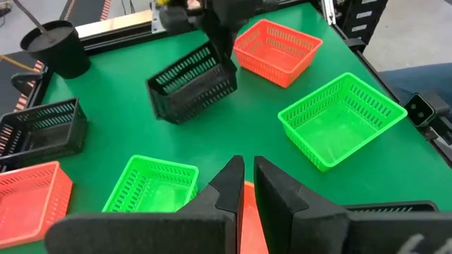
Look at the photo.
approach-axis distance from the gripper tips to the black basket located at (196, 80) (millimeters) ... 336
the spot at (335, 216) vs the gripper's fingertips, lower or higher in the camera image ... lower
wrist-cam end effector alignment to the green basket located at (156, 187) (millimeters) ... left: 130 and down: 167
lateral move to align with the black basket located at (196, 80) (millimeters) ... left: 70
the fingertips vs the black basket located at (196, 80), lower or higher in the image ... lower
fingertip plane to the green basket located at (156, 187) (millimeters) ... 228
